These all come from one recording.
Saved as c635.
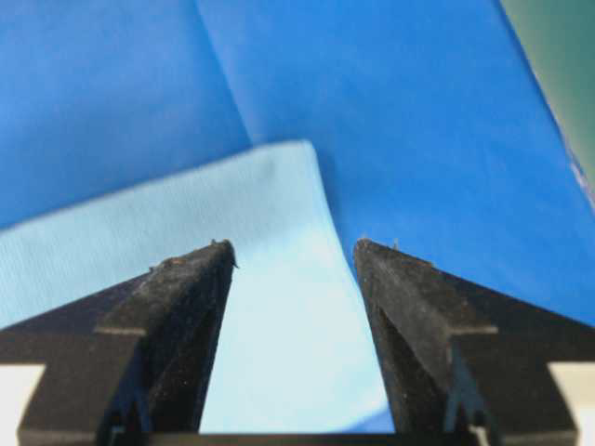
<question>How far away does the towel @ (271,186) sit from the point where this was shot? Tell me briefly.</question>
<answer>It's 31.5 cm away.</answer>
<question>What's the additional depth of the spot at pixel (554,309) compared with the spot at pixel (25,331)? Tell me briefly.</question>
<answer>The spot at pixel (554,309) is farther by 23.3 cm.</answer>
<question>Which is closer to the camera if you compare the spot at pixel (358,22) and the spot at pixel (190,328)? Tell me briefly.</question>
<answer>I'd say the spot at pixel (190,328).</answer>
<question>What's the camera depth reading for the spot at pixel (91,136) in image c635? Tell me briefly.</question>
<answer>That's 32.5 cm.</answer>
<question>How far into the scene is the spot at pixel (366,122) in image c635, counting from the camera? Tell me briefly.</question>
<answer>Depth: 34.1 cm.</answer>
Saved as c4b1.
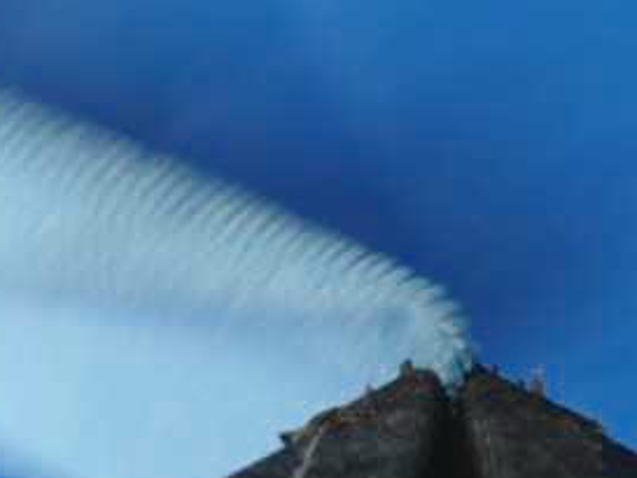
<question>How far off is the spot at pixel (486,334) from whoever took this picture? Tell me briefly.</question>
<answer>32.3 cm or so.</answer>
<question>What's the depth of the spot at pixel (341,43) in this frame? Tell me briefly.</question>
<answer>It's roughly 34.9 cm from the lens.</answer>
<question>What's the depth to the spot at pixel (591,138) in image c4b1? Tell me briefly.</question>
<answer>33.4 cm, roughly.</answer>
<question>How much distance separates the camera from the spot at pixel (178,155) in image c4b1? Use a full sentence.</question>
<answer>The camera is 34.5 cm from the spot at pixel (178,155) in image c4b1.</answer>
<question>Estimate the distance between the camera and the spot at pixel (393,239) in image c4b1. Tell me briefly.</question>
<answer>Around 33.2 cm.</answer>
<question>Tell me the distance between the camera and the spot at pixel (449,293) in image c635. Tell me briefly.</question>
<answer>Estimated at 10.6 cm.</answer>
